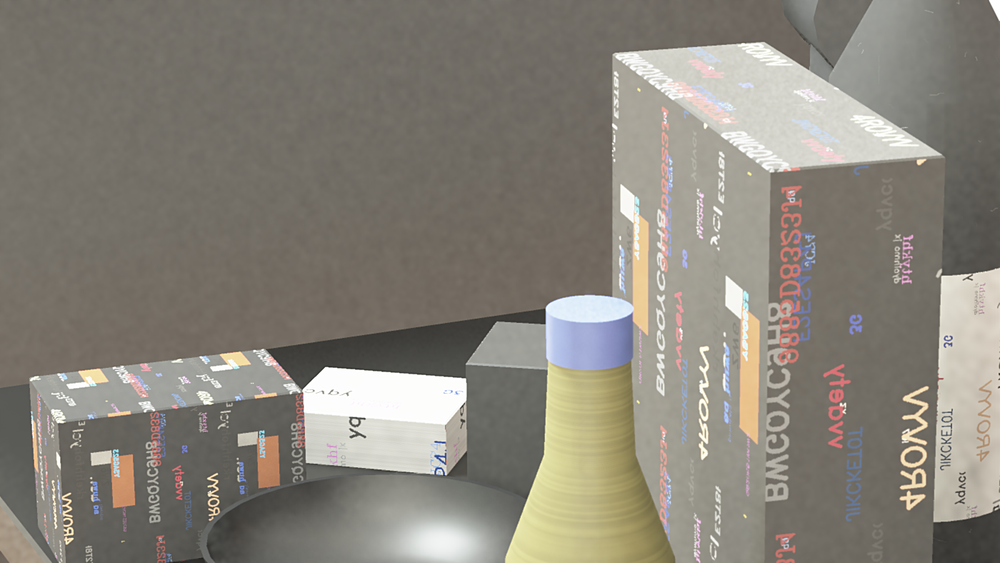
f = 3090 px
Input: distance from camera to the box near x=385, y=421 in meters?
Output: 1.6
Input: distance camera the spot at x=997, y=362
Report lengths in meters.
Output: 1.4
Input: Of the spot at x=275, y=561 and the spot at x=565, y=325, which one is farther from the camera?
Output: spot at x=275, y=561
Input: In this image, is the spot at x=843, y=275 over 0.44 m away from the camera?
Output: yep
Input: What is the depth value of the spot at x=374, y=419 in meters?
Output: 1.6
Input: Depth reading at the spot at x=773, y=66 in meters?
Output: 1.2
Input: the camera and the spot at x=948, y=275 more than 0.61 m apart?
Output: yep
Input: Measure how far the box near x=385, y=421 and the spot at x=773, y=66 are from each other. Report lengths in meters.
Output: 0.4
